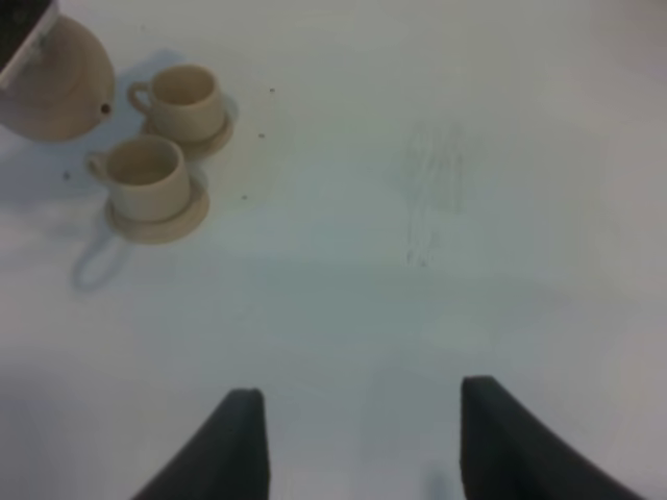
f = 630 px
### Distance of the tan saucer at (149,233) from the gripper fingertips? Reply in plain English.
Right now, the tan saucer at (149,233) is 370 millimeters from the gripper tips.

